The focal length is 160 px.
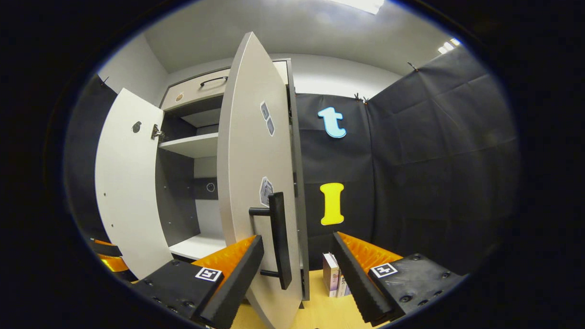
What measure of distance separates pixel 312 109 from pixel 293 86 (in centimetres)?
75.5

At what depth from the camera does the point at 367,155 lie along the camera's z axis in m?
1.072

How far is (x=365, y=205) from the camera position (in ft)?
3.287

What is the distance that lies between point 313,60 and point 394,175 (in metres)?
1.676

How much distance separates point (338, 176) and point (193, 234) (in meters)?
0.975

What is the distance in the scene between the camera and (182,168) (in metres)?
0.550

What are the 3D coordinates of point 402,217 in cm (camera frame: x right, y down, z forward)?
(70.8, 38.3, 73.9)

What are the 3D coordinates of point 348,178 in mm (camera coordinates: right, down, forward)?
(397, 115, 1033)

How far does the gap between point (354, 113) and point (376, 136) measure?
0.939ft

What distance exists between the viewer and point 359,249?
0.096m

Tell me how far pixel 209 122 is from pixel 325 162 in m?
0.786

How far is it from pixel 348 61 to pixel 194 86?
6.555 ft

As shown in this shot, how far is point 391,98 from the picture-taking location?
87.3 cm

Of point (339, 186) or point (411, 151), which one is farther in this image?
point (339, 186)

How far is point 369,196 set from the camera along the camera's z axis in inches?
39.94

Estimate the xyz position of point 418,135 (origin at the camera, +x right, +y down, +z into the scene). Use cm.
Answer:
(76.1, -20.1, 67.0)

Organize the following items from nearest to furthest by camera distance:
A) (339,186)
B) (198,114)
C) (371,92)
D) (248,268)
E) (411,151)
(248,268), (198,114), (411,151), (339,186), (371,92)

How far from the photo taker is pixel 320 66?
142.1 cm

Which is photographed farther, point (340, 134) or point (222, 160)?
point (340, 134)

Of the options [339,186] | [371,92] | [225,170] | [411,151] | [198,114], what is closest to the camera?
[225,170]

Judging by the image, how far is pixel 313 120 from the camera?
3.599 feet

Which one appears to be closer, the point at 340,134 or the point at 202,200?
the point at 202,200

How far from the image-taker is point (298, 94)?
1.143 m
